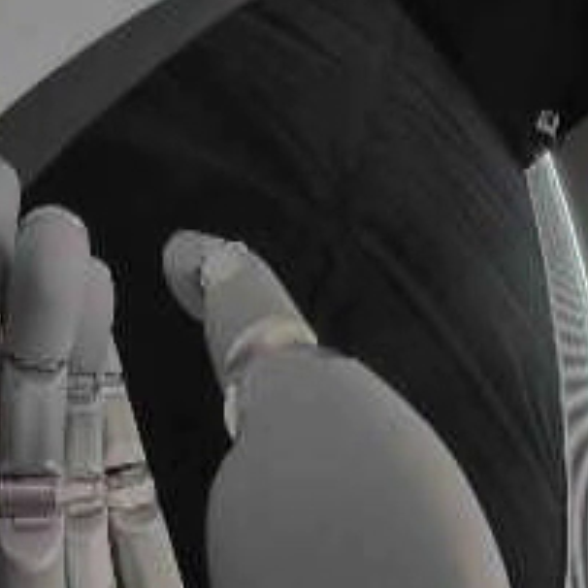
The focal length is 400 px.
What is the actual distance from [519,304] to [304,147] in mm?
1199

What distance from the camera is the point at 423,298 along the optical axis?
1.118 metres

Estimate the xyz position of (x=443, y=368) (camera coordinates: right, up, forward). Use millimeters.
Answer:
(421, -149, 1069)

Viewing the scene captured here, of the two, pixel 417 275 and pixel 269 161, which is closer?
pixel 269 161

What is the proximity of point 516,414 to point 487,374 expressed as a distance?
0.208 metres

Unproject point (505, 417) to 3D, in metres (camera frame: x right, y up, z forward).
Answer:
(0.720, -0.291, 1.224)

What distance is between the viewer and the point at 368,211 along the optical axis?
1.087m

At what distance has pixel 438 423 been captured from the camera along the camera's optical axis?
968 millimetres

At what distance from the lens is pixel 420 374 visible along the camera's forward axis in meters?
0.986

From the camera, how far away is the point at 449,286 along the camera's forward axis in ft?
4.101

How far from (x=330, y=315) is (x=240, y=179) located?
293 millimetres

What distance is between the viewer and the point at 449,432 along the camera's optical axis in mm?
989

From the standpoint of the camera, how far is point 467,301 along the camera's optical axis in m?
1.300

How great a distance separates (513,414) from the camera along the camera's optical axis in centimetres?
127.4

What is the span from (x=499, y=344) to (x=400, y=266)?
563 mm

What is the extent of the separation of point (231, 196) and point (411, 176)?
2.645 ft

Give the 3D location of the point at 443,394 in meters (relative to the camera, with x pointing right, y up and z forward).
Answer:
(0.410, -0.199, 1.028)

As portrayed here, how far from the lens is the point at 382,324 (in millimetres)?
951

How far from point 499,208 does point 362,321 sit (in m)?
1.414
